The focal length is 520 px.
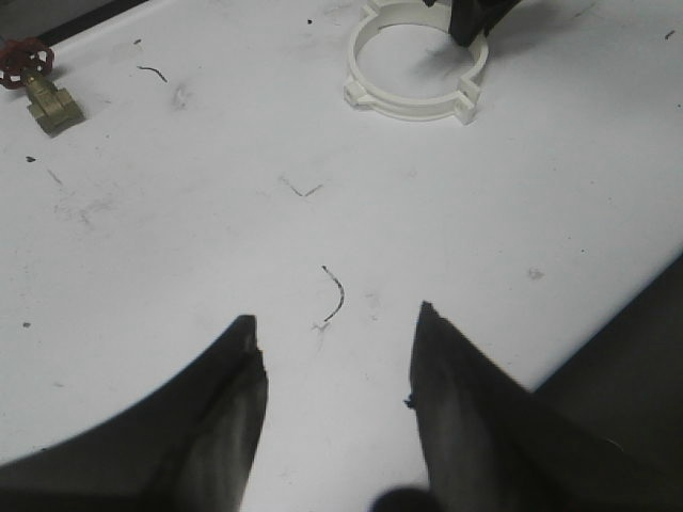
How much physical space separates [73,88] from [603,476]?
505 mm

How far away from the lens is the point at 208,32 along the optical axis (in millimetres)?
495

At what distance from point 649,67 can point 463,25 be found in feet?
0.56

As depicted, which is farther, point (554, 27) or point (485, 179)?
point (554, 27)

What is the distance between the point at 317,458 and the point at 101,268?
0.663 ft

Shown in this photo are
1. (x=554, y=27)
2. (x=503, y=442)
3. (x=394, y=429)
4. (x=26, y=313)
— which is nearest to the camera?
(x=503, y=442)

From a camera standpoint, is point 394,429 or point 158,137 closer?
point 394,429

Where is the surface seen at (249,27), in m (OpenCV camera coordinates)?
(-0.088, -0.194, 0.497)

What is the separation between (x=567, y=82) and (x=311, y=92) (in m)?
0.22

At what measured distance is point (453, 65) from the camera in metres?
0.47

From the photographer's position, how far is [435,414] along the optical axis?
104 millimetres

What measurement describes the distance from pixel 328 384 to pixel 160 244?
16.1 centimetres

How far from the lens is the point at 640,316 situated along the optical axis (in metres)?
0.35

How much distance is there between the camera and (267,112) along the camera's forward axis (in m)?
0.45

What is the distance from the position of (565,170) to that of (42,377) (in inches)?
15.77

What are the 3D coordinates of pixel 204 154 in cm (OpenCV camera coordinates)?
(-11.2, -6.4, 42.6)

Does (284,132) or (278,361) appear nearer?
(278,361)

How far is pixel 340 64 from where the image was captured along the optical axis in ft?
1.55

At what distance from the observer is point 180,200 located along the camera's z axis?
1.329 feet

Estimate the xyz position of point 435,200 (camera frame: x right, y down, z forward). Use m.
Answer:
(0.072, -0.025, 0.400)

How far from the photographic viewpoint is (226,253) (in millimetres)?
382

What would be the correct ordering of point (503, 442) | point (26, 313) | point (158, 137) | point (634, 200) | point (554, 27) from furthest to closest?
point (554, 27), point (158, 137), point (634, 200), point (26, 313), point (503, 442)

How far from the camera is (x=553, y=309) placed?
0.35 metres
